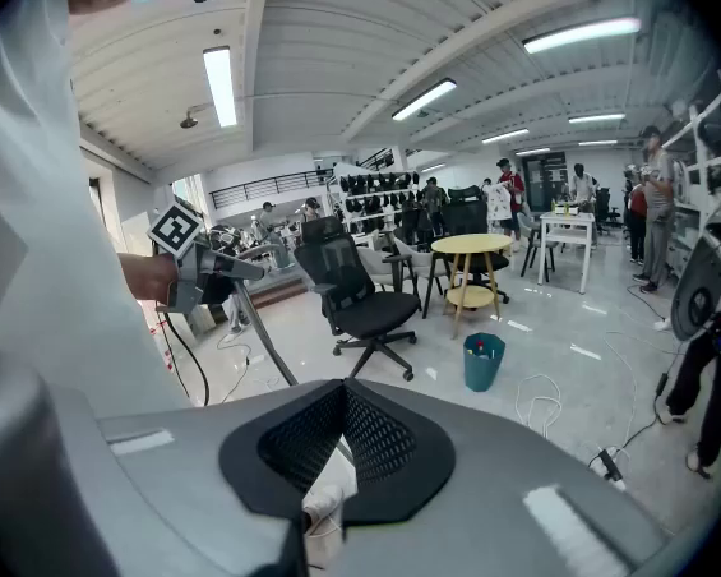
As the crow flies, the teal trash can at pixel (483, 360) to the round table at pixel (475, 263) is 1.1 m.
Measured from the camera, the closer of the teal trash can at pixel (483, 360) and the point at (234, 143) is the teal trash can at pixel (483, 360).
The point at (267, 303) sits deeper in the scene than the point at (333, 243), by 1.5 m.
